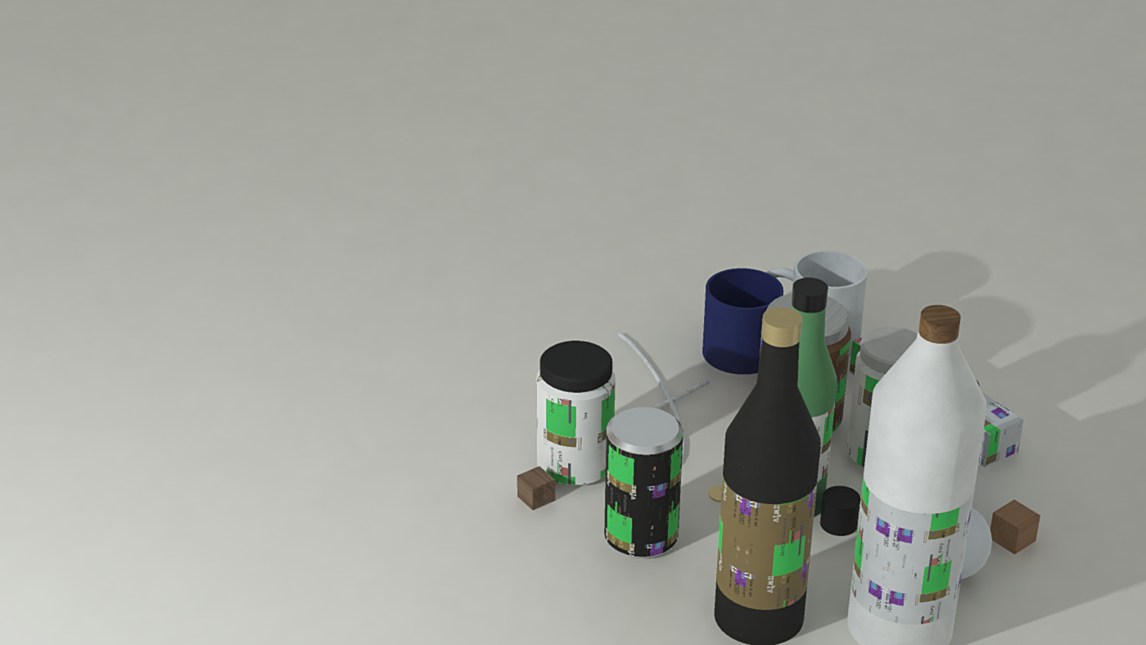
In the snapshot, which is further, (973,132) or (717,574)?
(973,132)

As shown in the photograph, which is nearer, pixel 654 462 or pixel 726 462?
pixel 726 462

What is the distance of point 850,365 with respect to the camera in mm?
1946

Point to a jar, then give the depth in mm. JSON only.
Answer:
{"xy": [574, 411], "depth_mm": 1740}

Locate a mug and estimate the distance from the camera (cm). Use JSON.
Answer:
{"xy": [737, 317], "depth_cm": 191.1}

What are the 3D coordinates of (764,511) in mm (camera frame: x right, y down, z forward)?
(152, 150, 1537)

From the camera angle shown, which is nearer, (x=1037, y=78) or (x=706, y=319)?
(x=706, y=319)

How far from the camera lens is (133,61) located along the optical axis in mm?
2538

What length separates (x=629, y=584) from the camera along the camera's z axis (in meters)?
1.678

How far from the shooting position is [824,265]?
78.20 inches

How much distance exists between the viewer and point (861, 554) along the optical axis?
157.8 cm

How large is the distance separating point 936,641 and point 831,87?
105.6 centimetres

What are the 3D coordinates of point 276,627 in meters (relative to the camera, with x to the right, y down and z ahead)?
(-0.249, 0.256, 1.630)

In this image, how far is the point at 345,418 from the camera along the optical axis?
1879 mm

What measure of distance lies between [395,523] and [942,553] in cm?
49.6

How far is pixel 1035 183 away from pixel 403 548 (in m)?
0.964

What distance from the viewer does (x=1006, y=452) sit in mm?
1829

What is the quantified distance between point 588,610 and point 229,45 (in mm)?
1209

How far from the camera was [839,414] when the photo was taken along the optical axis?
1854mm
